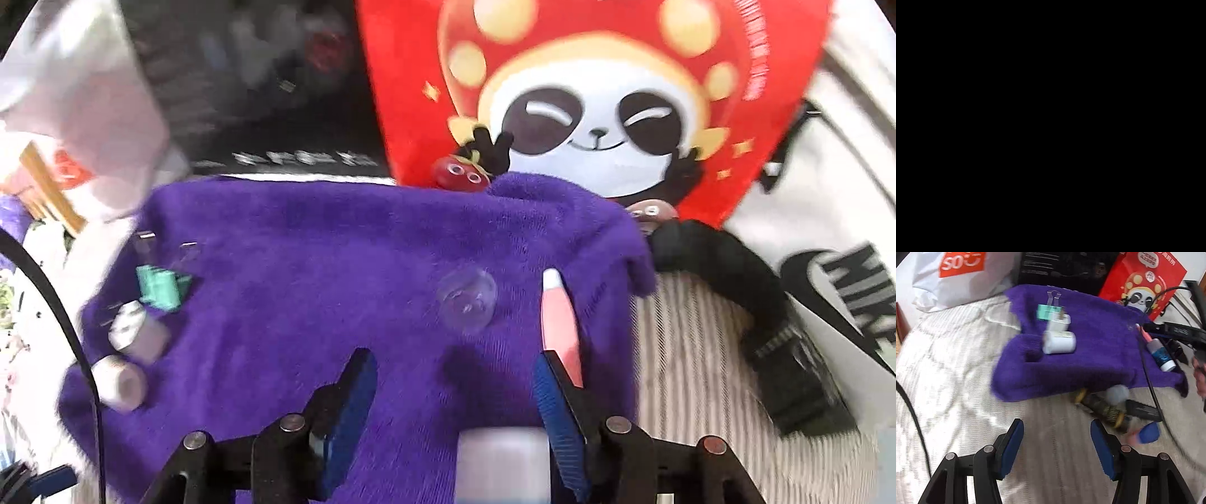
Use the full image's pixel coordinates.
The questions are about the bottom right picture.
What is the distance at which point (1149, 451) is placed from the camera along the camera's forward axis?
13.4cm

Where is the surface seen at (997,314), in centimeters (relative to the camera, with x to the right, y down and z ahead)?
(-9.6, -11.2, 21.4)

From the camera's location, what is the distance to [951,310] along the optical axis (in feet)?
0.667

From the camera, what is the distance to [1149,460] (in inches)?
2.31

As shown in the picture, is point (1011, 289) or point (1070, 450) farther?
point (1011, 289)

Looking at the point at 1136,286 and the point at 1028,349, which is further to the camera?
the point at 1136,286

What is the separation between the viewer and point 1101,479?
0.358 feet

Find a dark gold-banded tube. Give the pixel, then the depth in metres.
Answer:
(1101, 409), 0.144 metres

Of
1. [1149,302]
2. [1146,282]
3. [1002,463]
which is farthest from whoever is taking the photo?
[1149,302]

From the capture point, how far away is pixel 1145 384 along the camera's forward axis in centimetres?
18.7

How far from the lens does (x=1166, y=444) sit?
14.3cm

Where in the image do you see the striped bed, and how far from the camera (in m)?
(958, 369), 0.145 m

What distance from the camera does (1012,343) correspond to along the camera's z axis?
0.132 m

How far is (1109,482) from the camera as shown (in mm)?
107

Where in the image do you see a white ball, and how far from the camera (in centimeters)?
[1117,393], 14.8 centimeters

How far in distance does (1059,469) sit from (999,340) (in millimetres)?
177

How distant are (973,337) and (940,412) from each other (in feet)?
0.377

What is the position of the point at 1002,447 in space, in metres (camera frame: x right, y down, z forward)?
(-0.031, 0.042, 0.075)

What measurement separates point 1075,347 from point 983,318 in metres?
0.163

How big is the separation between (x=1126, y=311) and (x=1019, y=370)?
1.041 ft
